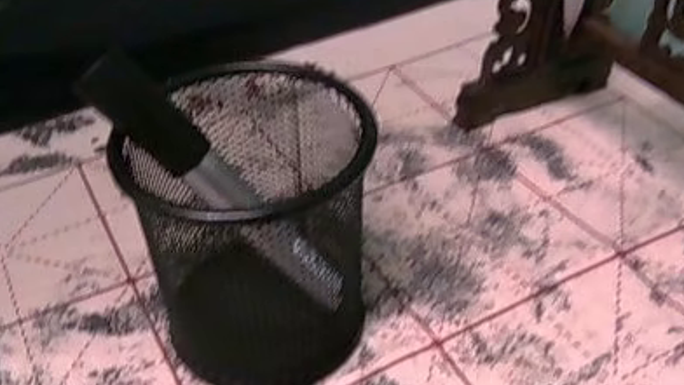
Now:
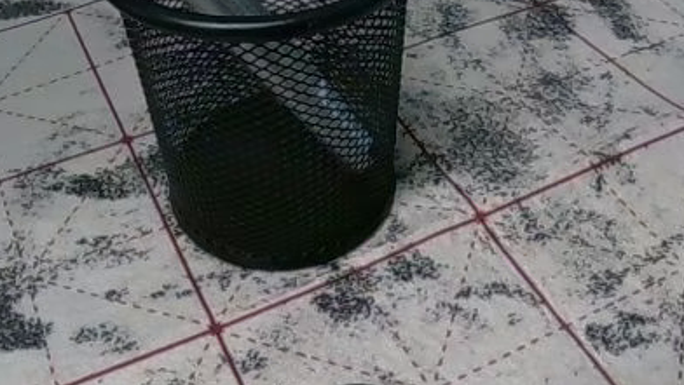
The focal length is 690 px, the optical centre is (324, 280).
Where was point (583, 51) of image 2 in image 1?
[524, 191]
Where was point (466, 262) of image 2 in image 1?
[426, 383]
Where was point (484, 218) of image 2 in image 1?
[440, 344]
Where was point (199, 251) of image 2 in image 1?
[196, 380]
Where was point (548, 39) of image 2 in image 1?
[494, 180]
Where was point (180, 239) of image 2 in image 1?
[179, 370]
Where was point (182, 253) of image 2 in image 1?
[181, 382]
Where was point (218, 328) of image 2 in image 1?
out of view
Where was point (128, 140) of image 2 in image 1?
[132, 281]
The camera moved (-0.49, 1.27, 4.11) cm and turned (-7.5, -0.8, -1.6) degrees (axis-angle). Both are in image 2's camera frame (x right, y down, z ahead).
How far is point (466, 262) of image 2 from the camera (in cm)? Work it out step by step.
Same point in image 1: (426, 383)
Lens distortion: small
With the camera's turn undone = (426, 383) rotated by (7.5, 0.8, 1.6) degrees = (433, 295)
Shift in x = 433 - 466 = -33 px
Pixels from centre = 433 - 324 = 109 px
Depth = (focal length · move right - pixels from centre · move ahead) / shift = (690 · (-0.49) - 109 · 4.11) / (-33) = (-338.1 - 447.99) / (-33) = -786.09 / (-33) = 23.8 cm
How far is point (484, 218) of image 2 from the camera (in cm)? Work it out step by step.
Same point in image 1: (440, 344)
Lens distortion: small
With the camera's turn undone = (440, 344) rotated by (7.5, 0.8, 1.6) degrees = (449, 257)
Shift in y = 257 - 218 = 39 px
Pixels from centre = 257 - 280 = -23 px
Depth = (focal length · move down - pixels from centre · move ahead) / shift = (690 · 1.27 - (-23) · 4.11) / 39 = (876.3 - (-94.53)) / 39 = 970.83 / 39 = 24.9 cm
